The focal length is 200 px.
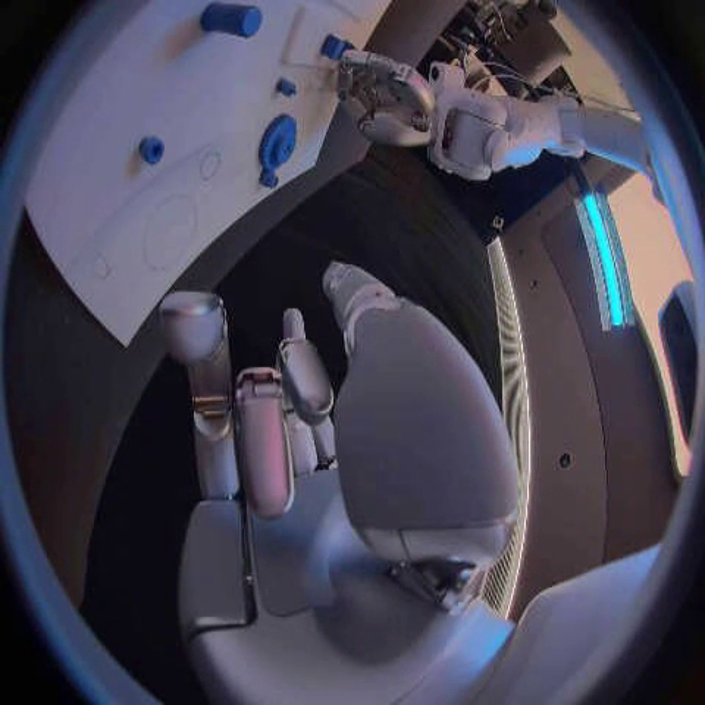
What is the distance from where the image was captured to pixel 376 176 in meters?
1.245

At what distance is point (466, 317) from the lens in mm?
1273

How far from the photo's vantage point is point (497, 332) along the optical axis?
5.024ft

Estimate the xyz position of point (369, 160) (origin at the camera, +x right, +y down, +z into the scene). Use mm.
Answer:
(184, -1198, 1282)

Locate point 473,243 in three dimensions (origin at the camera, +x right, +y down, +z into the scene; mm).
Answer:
(1482, -1011, 1901)

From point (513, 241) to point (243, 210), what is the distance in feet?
9.378

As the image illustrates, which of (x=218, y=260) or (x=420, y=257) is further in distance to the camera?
(x=420, y=257)

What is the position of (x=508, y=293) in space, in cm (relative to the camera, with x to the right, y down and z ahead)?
(167.6, -48.5, 160.8)

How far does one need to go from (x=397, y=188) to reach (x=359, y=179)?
15.64 inches

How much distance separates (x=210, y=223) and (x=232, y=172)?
5.4 cm

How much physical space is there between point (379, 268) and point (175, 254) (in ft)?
3.017

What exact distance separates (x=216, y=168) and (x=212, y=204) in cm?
3.7

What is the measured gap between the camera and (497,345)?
57.17 inches

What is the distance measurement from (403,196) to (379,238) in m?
0.624

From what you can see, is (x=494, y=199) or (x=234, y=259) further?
(x=494, y=199)

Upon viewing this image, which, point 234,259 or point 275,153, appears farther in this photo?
point 234,259

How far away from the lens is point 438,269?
1255 mm

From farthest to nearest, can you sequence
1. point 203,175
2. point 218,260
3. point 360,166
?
point 360,166, point 218,260, point 203,175

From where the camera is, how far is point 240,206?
21.6 centimetres

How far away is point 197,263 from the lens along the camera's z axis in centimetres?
20.4

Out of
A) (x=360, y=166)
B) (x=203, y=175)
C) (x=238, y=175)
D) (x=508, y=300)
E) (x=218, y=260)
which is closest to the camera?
(x=203, y=175)

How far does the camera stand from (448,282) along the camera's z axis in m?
1.277

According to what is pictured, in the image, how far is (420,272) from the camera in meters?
1.134
